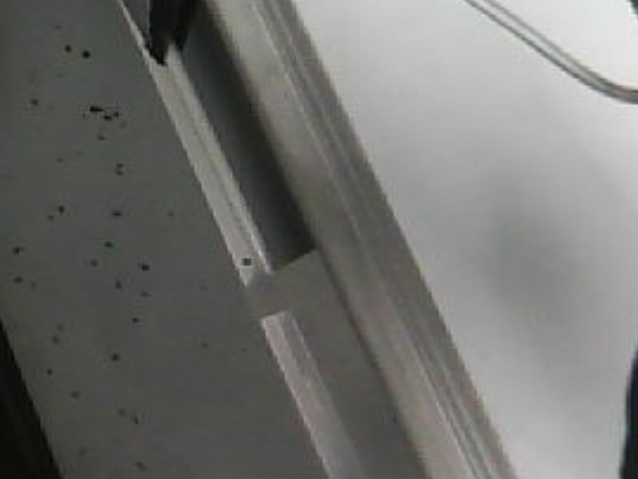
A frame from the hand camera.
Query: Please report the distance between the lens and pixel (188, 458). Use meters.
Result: Maybe 1.13 meters.
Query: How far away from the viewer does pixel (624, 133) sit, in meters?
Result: It's roughly 0.22 meters from the lens.
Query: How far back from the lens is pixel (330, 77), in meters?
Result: Estimated at 0.26 meters.
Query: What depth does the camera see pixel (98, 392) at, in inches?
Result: I'd say 44 inches.
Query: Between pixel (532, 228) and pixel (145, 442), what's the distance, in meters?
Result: It's about 0.93 meters.
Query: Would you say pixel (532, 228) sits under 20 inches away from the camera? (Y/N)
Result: Y
